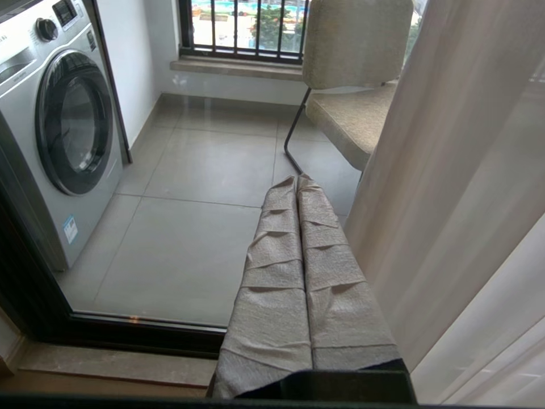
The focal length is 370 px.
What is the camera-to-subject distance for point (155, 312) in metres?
1.263

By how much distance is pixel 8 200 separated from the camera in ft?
2.772

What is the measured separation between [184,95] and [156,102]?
170 millimetres

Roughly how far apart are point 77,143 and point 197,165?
0.630 metres

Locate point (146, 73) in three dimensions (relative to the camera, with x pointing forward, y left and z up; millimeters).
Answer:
(1857, 640, 660)

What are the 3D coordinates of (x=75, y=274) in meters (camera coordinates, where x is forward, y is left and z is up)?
(1.336, 0.727, -0.260)

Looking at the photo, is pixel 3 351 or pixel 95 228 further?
pixel 95 228

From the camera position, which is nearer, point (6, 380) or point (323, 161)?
point (6, 380)

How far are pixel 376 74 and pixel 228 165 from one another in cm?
82.6

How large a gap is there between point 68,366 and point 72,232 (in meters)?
0.444

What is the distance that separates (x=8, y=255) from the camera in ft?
3.030

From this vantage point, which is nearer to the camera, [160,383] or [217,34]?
[160,383]

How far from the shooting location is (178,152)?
1847mm

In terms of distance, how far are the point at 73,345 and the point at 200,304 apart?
0.413m

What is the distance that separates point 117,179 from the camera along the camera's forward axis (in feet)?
5.350

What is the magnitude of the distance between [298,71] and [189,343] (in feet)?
4.984

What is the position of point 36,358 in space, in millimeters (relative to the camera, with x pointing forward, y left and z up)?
(1087, 714, -464)

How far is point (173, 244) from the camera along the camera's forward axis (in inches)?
57.85

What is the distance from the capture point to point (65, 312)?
1122 millimetres

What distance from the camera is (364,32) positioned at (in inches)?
63.05

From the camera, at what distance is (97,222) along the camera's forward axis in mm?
1472
